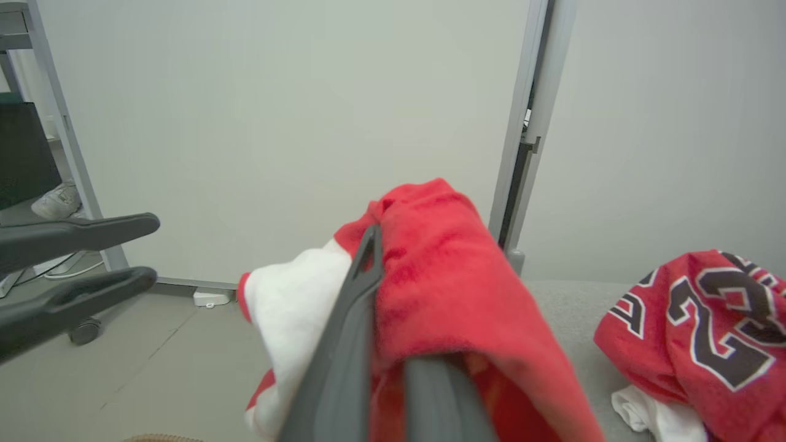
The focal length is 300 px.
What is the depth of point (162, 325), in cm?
76.0
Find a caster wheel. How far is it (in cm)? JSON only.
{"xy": [86, 332], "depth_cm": 68.5}
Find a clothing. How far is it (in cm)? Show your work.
Position in the image: (691, 332)
Opposite edges: (690, 253), (690, 406)
Size in the image = 406 - 253 = 153 px
Actual size: about 10.9 cm
Distance = focal length * actual size / size in the image = 300 * 10.9 / 153 = 21.4 cm
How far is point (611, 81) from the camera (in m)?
0.54
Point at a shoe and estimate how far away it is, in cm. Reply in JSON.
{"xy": [58, 203], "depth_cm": 112.5}
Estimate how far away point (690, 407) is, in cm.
20.4
